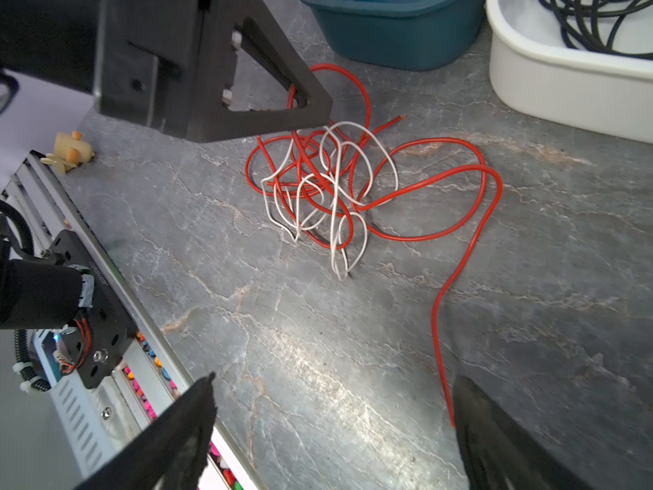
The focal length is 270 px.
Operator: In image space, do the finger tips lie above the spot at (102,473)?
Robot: yes
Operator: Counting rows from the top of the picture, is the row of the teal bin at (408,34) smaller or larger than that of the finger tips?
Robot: smaller
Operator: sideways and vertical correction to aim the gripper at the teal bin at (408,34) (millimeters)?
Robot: right: 58 millimeters, up: 120 millimeters
